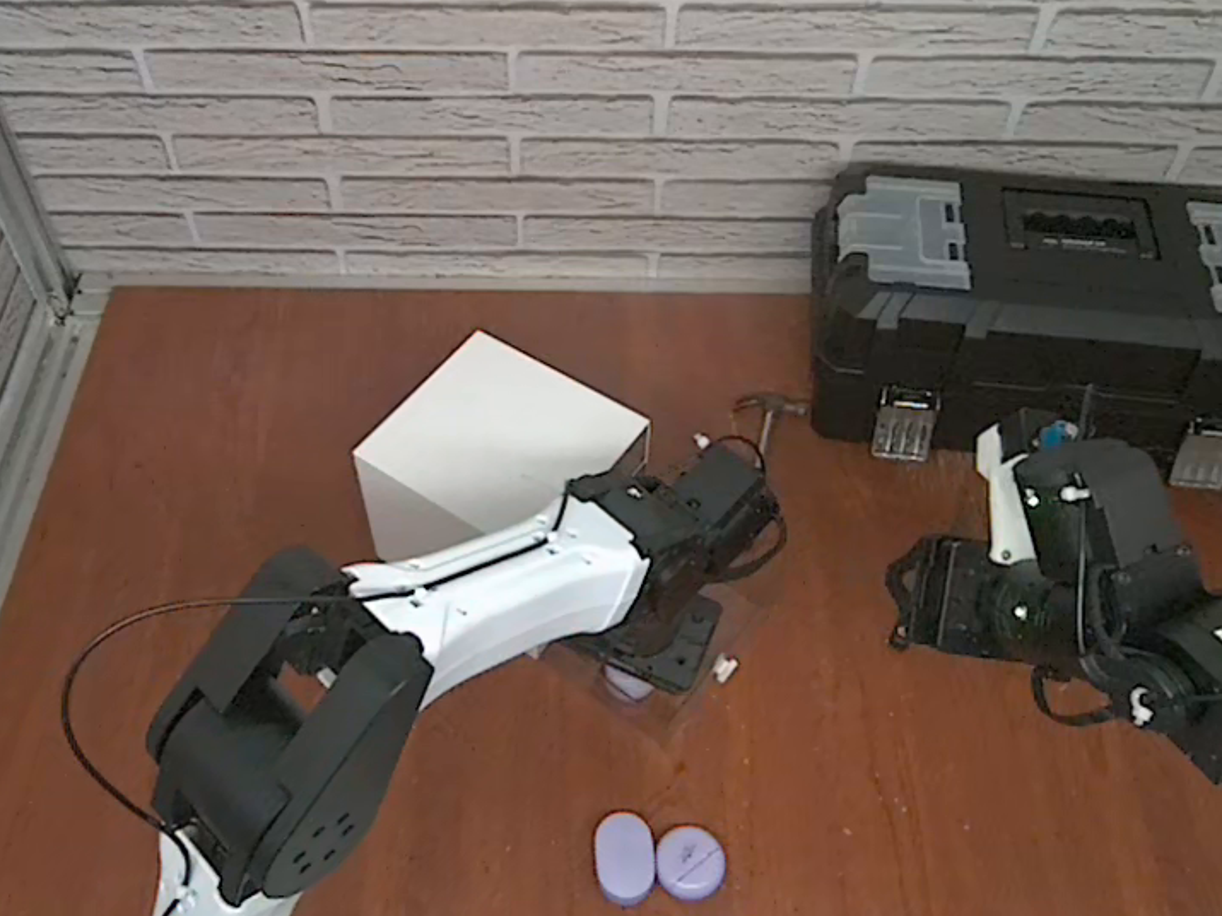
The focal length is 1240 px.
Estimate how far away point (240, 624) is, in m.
0.543
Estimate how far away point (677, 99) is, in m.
1.106
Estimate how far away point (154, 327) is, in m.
1.208
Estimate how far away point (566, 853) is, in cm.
87.2
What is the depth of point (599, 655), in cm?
84.6
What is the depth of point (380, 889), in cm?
86.6
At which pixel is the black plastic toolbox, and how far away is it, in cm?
(964, 308), 98.1 cm
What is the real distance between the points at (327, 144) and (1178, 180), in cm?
79.2
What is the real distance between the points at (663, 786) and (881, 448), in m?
0.352
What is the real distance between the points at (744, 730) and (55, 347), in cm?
76.4
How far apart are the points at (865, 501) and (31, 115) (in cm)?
82.1
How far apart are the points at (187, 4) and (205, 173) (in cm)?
17.8
